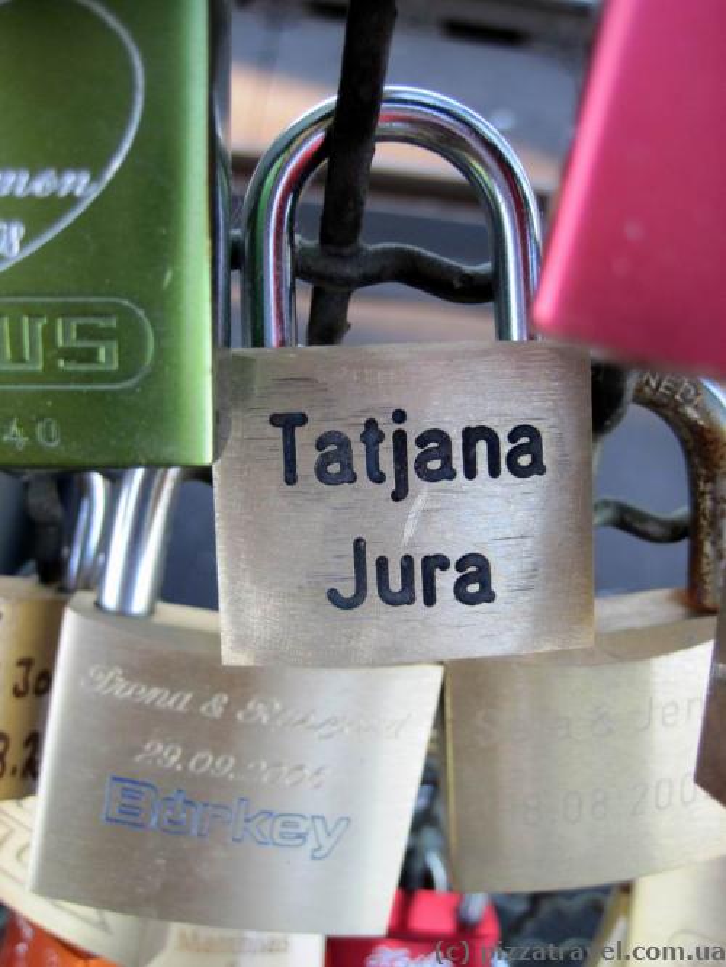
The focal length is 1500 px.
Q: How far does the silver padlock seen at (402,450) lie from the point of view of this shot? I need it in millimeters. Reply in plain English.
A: Its depth is about 158 millimetres.
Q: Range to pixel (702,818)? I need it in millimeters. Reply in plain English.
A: Maybe 197 millimetres.
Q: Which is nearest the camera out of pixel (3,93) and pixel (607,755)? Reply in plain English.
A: Pixel (3,93) is closer to the camera.
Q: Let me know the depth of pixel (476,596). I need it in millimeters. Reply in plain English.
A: That's 162 millimetres.
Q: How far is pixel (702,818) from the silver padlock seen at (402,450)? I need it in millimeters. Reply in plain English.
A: Estimated: 73 millimetres.
